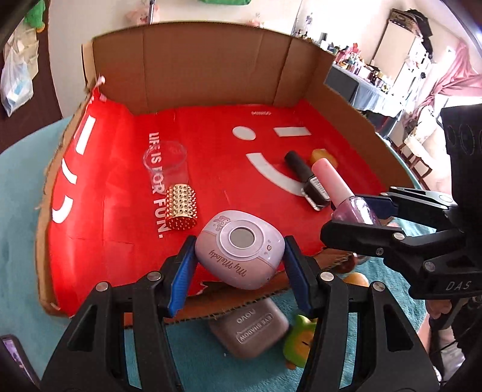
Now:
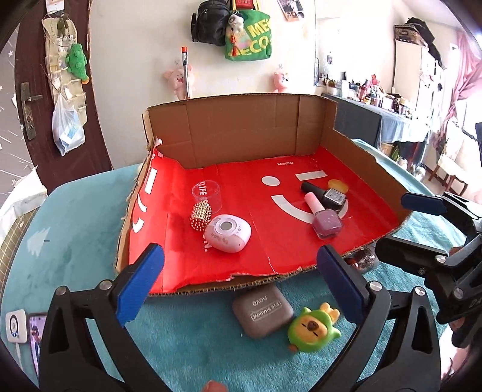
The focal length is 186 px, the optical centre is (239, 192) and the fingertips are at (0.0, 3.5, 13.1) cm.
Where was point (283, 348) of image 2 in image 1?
[279, 366]
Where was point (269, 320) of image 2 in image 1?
[260, 338]
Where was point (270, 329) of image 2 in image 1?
[262, 348]
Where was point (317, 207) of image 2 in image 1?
[307, 173]
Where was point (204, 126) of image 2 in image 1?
[163, 59]
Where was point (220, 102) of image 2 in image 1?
[188, 31]
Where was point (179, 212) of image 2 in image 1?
[122, 179]
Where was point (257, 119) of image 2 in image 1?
[234, 56]
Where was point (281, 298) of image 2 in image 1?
[273, 309]
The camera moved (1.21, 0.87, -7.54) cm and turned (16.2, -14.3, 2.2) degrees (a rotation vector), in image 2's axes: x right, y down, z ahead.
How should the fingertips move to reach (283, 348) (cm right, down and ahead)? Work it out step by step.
Same point in image 1: (279, 366)
Lens distortion: too large to triangulate
Depth ~ 12.2 cm
Right of the camera ~ 4.1 cm
Down from the camera ~ 14.2 cm
Offset = (right, down, depth) - fingertips = (4.1, 14.2, 12.2) - (0.0, 3.5, 13.1) = (4.1, 10.7, -0.9) cm
Between the fingers? no
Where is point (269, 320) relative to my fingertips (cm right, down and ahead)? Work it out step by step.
Same point in image 1: (260, 338)
Lens distortion: too large to triangulate
Depth ~ 13.5 cm
Right of the camera ~ 2.6 cm
Down from the camera ~ 11.3 cm
Offset = (right, down, depth) - fingertips = (2.6, 11.3, 13.5) - (0.0, 3.5, 13.1) = (2.6, 7.8, 0.4) cm
Between the fingers? no
